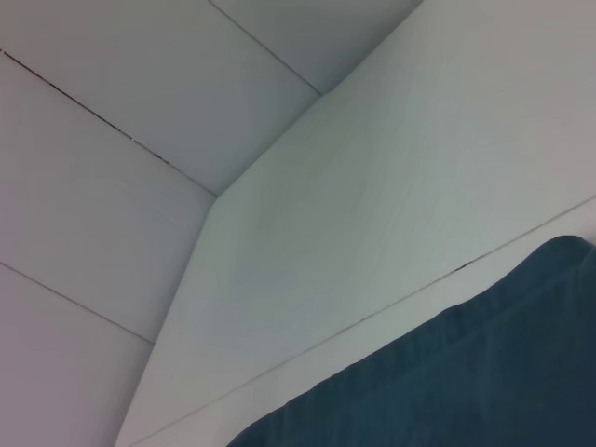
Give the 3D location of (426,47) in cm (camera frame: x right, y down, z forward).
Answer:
(17.0, -24.5, 77.9)

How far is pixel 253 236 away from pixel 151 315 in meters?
0.307

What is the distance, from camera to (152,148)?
3.899ft

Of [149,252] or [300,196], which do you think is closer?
[300,196]

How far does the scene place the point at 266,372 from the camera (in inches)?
24.10

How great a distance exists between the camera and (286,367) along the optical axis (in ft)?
1.915

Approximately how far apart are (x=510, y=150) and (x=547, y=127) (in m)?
0.034

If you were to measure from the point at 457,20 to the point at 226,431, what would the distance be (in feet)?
1.910

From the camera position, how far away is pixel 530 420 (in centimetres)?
31.7

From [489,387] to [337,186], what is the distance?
0.431 m

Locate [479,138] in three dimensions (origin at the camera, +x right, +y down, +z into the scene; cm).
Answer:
(16.5, -8.2, 53.2)

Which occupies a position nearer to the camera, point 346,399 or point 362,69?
point 346,399

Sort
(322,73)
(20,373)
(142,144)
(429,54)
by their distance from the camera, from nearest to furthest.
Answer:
(429,54) → (20,373) → (322,73) → (142,144)

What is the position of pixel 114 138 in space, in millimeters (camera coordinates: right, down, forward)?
(-386, -179, 1160)

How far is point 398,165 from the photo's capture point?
63.9 centimetres

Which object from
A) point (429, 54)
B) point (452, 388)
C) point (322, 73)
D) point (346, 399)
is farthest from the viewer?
point (322, 73)

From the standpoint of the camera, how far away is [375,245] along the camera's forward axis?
0.575 m

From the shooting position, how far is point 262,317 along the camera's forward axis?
2.327 feet

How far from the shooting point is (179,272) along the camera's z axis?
116.2 centimetres

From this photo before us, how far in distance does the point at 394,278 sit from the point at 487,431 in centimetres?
19.1

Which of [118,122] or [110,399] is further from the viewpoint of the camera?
[118,122]

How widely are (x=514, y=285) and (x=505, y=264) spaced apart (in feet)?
0.082

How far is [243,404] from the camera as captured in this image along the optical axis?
0.616 meters
